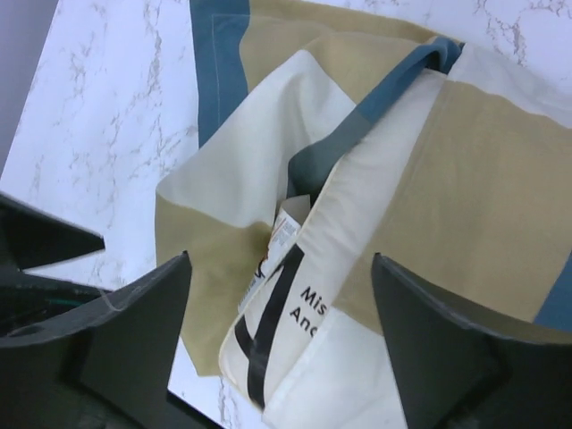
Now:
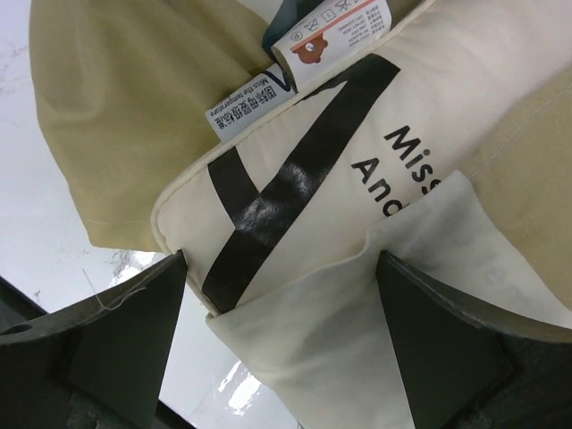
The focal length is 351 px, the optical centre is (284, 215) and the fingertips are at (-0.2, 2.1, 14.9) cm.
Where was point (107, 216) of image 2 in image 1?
[203, 355]
